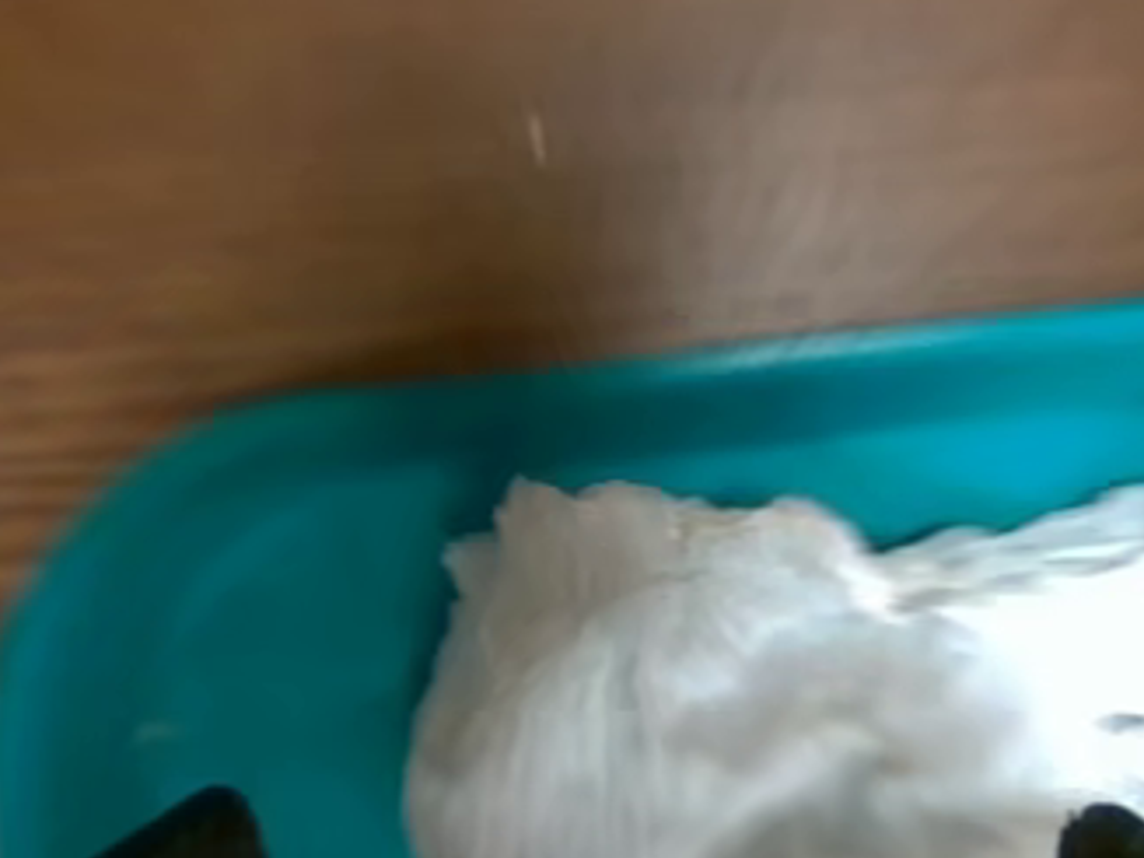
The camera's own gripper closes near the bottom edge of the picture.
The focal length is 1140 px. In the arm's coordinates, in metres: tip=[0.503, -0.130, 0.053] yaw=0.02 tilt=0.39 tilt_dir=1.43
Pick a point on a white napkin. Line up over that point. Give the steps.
White napkin: at (774, 730)
Going straight down, the gripper lands at: (638, 736)
Gap right in the picture ≈ 0.015 m
Gap up in the picture ≈ 0.000 m
Picture right, in the arm's axes = (cos(yaw), sin(yaw)) = (cos(0.02), sin(0.02)) = (1.000, 0.020)
Picture up, in the arm's axes = (-sin(yaw), cos(yaw)) = (-0.020, 1.000)
Move = gap right * picture right + gap up * picture up = 0.015 * (1.000, 0.020) + 0.000 * (-0.020, 1.000) = (0.015, 0.000) m
New position = tip + move = (0.503, -0.130) + (0.015, 0.000) = (0.518, -0.130) m
Distance to move = sqrt(0.015^2 + 0.000^2) = 0.015 m
Lined up before the move (within 0.02 m)? 0.015 < 0.02, so yes
